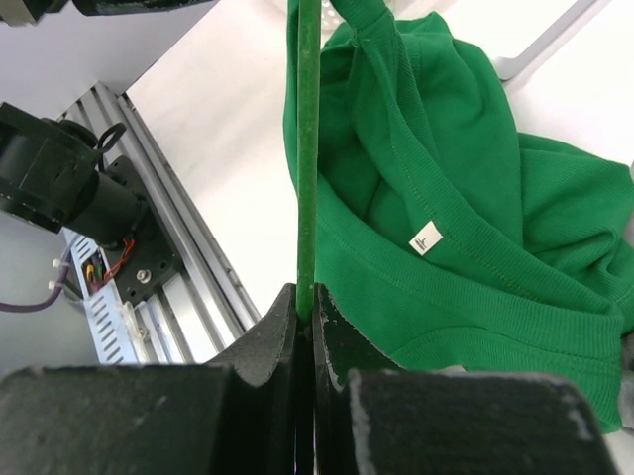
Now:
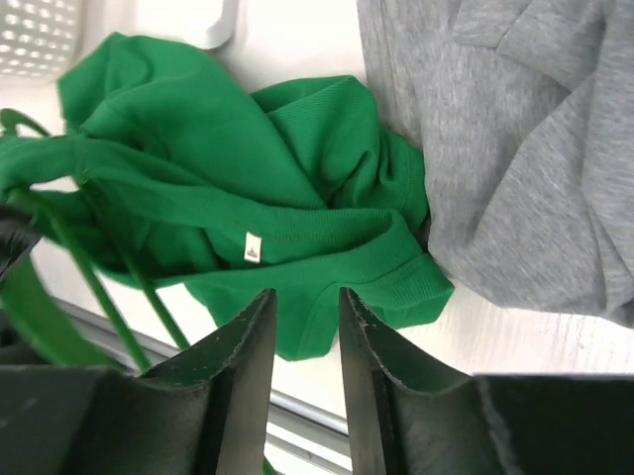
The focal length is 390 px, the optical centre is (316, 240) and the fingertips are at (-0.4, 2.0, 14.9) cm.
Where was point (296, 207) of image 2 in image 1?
[503, 233]
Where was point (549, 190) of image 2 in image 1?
out of view
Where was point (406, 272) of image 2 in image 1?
[591, 368]
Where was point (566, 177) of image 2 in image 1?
out of view
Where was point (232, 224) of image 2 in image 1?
[420, 202]
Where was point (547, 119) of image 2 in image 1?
out of view
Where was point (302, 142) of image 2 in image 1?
[538, 187]
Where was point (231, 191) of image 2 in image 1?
[446, 176]
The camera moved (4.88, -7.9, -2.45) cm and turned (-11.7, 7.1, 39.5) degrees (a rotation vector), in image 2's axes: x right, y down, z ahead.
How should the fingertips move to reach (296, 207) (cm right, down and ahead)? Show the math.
In image 1: (503, 233)
Lens distortion: small
Corrected for the turn = (503, 233) rotated by (11.7, -7.1, -39.5) degrees = (385, 56)
Parallax in y = 56 - 207 = -151 px
Pixels from centre = 56 - 240 = -184 px
Depth = (focal length * move down - pixels from centre * move ahead) / parallax = (390 * (-7.9) - (-184) * (-2.45)) / (-151) = (-3081 - 450.8) / (-151) = -3531.8 / (-151) = 23.4 cm
Right of the camera = (x - centre x) * depth / focal length = (296 - 316) * 23.4 / 390 = -1.2 cm
Down from the camera = (y - centre y) * depth / focal length = (207 - 240) * 23.4 / 390 = -2.0 cm
From the fingertips = (right, down, depth) - fingertips = (-1.2, -2.0, 23.4) - (-0.4, 2.0, 14.9) = (-0.8, -4.0, 8.5) cm
Between the fingers? no
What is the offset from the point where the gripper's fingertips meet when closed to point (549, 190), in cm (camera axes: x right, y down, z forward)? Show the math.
In image 1: out of view, so can't triangulate
Estimated depth: about 18.0 cm
Right of the camera: about 10.9 cm
Down from the camera: about -2.4 cm
From the fingertips = (right, down, depth) - fingertips = (10.9, -2.4, 18.0) - (-0.4, 2.0, 14.9) = (11.3, -4.4, 3.1) cm
Between the fingers? no
